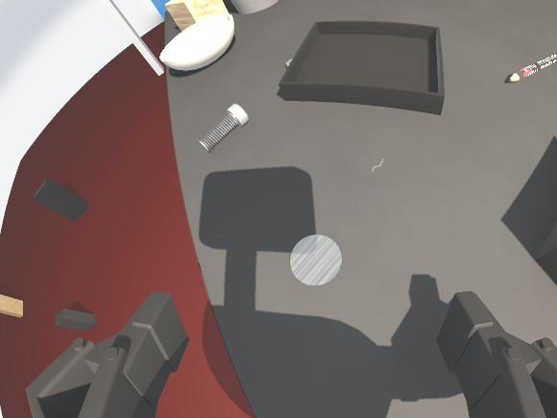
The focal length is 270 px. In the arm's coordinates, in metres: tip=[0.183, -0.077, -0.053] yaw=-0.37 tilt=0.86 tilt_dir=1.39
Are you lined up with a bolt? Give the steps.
Bolt: pixel (225, 126)
Where the gripper would land if lowered vertically: (326, 326)
Gap right in the image ≈ -0.062 m
Gap up in the image ≈ 0.120 m
Image right, in the arm's axes = (cos(yaw), sin(yaw)) = (cos(-0.37), sin(-0.37)) = (0.932, -0.362)
Image up, in the arm's axes = (-sin(yaw), cos(yaw)) = (0.362, 0.932)
Move = gap right · image right + gap up · image up = -0.062 · (0.932, -0.362) + 0.120 · (0.362, 0.932) = (-0.014, 0.134) m
New position = tip + move = (0.183, -0.077) + (-0.014, 0.134) = (0.169, 0.057) m
Length of the move = √((-0.014)² + 0.134²) = 0.135 m
Lined up (within 0.02 m)? 0.135 ≥ 0.02, so no
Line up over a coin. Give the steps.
Coin: pixel (316, 260)
Where the gripper would land if lowered vertically: (326, 326)
Gap right in the image ≈ -0.004 m
Gap up in the image ≈ 0.030 m
Image right, in the arm's axes = (cos(yaw), sin(yaw)) = (cos(-0.37), sin(-0.37)) = (0.932, -0.362)
Image up, in the arm's axes = (-sin(yaw), cos(yaw)) = (0.362, 0.932)
Move = gap right · image right + gap up · image up = -0.004 · (0.932, -0.362) + 0.030 · (0.362, 0.932) = (0.007, 0.029) m
New position = tip + move = (0.183, -0.077) + (0.007, 0.029) = (0.190, -0.048) m
Length of the move = √(0.007² + 0.029²) = 0.030 m
Lined up already (within 0.02 m)? 0.030 ≥ 0.02, so no
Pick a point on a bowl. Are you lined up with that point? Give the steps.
Bowl: pixel (198, 38)
Where the gripper would land if lowered vertically: (326, 326)
Gap right in the image ≈ -0.129 m
Gap up in the image ≈ 0.278 m
Image right, in the arm's axes = (cos(yaw), sin(yaw)) = (cos(-0.37), sin(-0.37)) = (0.932, -0.362)
Image up, in the arm's axes = (-sin(yaw), cos(yaw)) = (0.362, 0.932)
Move = gap right · image right + gap up · image up = -0.129 · (0.932, -0.362) + 0.278 · (0.362, 0.932) = (-0.020, 0.306) m
New position = tip + move = (0.183, -0.077) + (-0.020, 0.306) = (0.163, 0.229) m
Length of the move = √((-0.020)² + 0.306²) = 0.307 m
Lined up (within 0.02 m)? 0.307 ≥ 0.02, so no
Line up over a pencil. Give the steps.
Pencil: pixel (537, 66)
Where the gripper would land if lowered vertically: (326, 326)
Gap right in the image ≈ 0.179 m
Gap up in the image ≈ 0.165 m
Image right, in the arm's axes = (cos(yaw), sin(yaw)) = (cos(-0.37), sin(-0.37)) = (0.932, -0.362)
Image up, in the arm's axes = (-sin(yaw), cos(yaw)) = (0.362, 0.932)
Move = gap right · image right + gap up · image up = 0.179 · (0.932, -0.362) + 0.165 · (0.362, 0.932) = (0.227, 0.089) m
New position = tip + move = (0.183, -0.077) + (0.227, 0.089) = (0.410, 0.012) m
Length of the move = √(0.227² + 0.089²) = 0.244 m
Lined up already (within 0.02 m)? 0.244 ≥ 0.02, so no
